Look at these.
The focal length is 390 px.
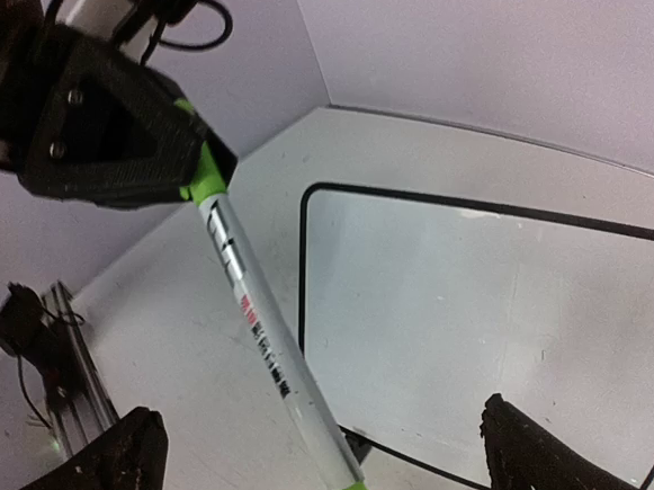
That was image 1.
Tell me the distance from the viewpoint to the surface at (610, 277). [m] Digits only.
0.176
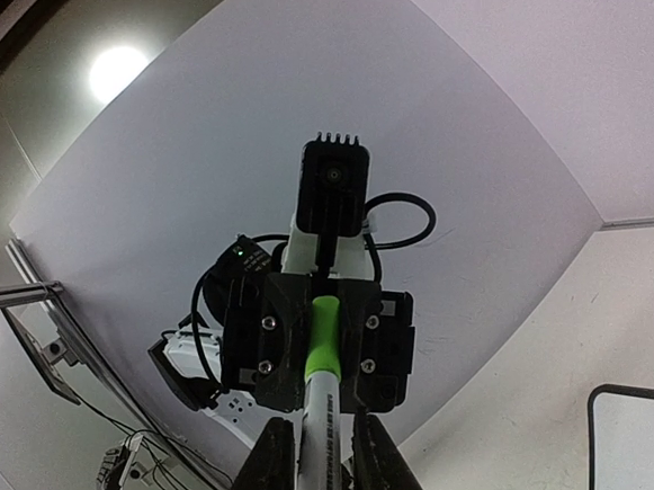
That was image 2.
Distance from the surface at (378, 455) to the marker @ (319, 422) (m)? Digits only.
0.022
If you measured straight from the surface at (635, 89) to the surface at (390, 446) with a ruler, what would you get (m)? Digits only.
0.684
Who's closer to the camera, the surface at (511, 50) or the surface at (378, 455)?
surface at (378, 455)
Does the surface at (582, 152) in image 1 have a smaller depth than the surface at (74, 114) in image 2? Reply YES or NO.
YES
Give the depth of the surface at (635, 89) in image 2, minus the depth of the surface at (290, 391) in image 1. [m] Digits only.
0.358
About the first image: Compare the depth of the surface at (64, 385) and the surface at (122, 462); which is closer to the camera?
surface at (122, 462)
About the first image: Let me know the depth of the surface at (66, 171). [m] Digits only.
0.121
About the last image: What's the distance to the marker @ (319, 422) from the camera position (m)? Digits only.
0.090
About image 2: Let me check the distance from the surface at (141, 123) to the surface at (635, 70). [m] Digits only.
0.921
